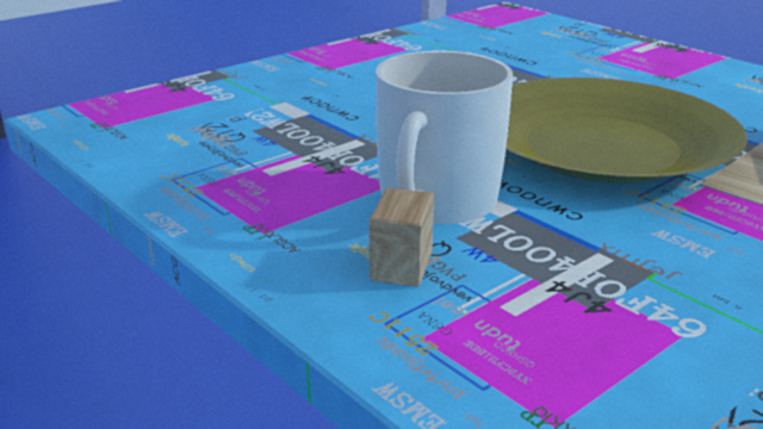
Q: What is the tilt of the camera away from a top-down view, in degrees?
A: Approximately 62°.
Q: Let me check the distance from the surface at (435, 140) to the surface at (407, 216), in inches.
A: Approximately 2.6 in.
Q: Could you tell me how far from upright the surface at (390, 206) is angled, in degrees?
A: Approximately 90°.
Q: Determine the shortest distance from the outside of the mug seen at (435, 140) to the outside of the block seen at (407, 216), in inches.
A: Approximately 0.2 in.
